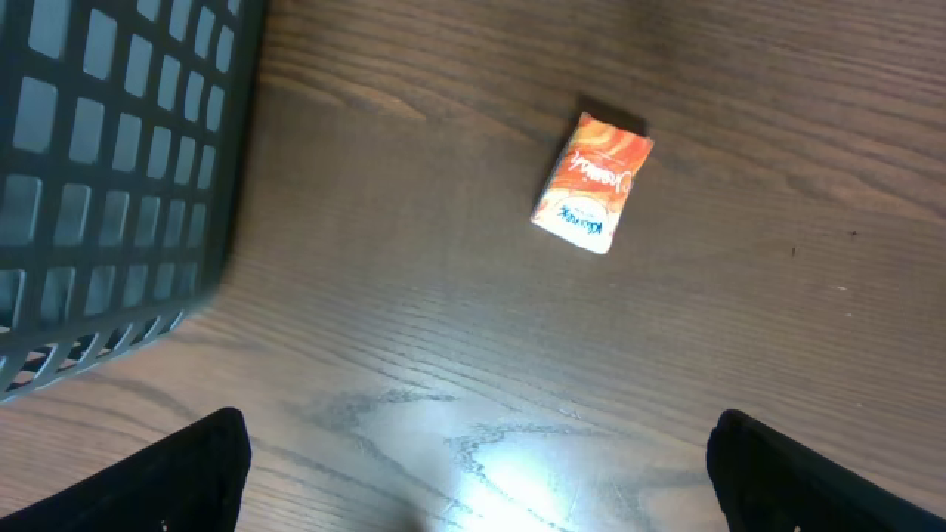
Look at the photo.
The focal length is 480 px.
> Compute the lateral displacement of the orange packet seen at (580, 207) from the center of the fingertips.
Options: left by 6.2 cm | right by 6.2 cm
right by 6.2 cm
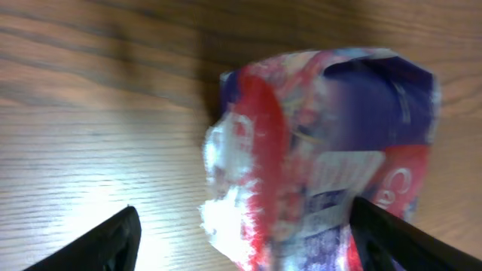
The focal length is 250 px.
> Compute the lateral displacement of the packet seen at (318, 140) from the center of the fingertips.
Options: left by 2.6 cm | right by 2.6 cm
right by 2.6 cm
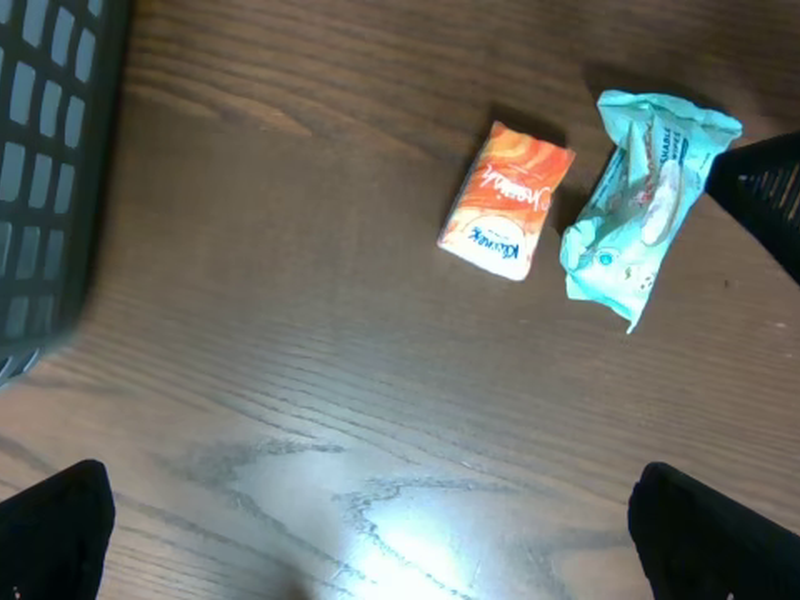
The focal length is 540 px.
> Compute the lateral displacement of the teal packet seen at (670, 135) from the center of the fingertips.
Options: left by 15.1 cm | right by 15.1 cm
right by 15.1 cm
